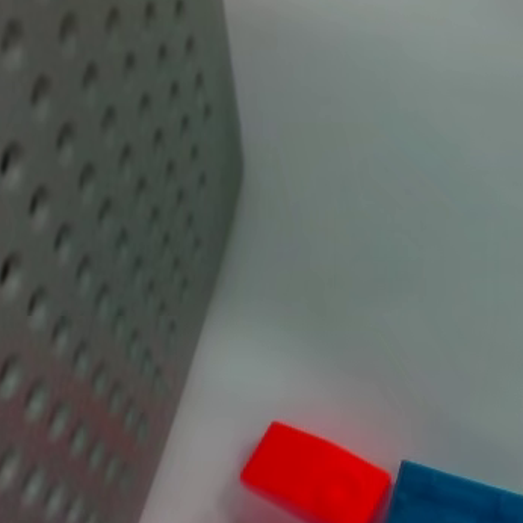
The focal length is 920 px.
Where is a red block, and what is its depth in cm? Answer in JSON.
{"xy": [298, 469], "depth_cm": 20.5}
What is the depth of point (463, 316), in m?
0.235
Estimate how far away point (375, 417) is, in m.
0.225
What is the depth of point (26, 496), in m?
0.140
